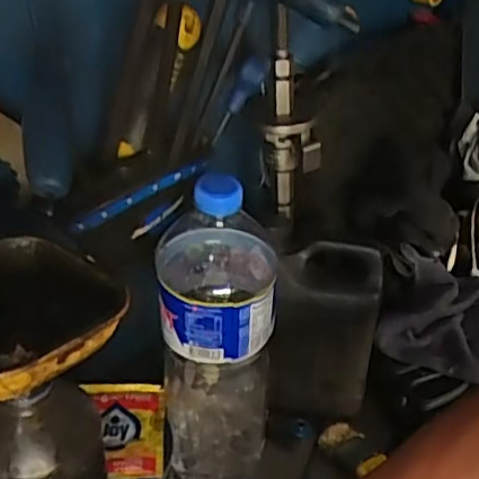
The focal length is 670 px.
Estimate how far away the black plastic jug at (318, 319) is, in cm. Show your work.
Opposite edges: (337, 241), (308, 416)
Real span: about 17.4 cm
Span in the image = sqrt((337 - 308)^2 + (416 - 241)^2) = 177 px
Distance from the camera = focal length * real span / span in the image = 670 * 17.4 / 177 = 65.9 cm
